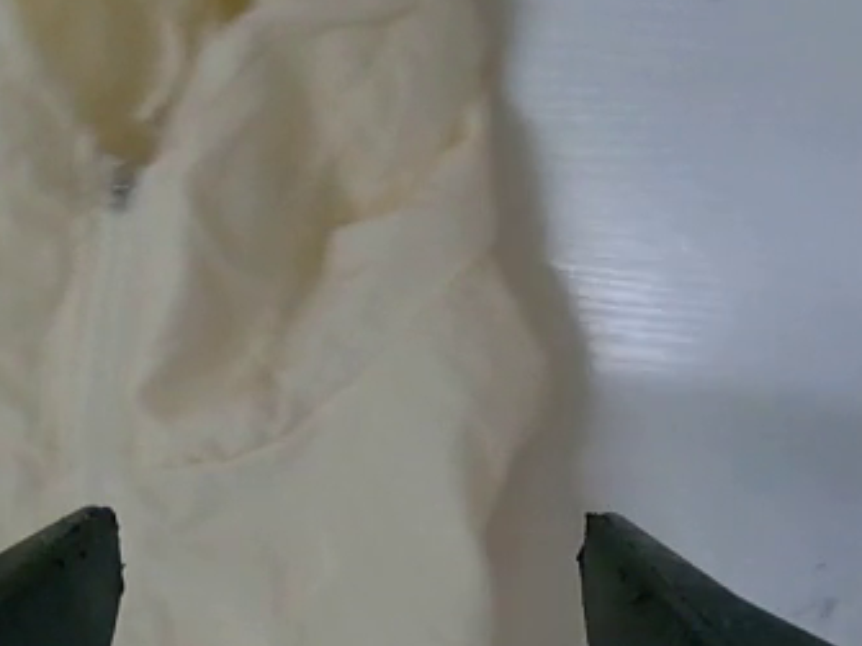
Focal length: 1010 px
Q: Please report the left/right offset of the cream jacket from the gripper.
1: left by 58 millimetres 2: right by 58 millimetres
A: 1
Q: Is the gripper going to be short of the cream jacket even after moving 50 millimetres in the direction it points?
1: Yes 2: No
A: 1
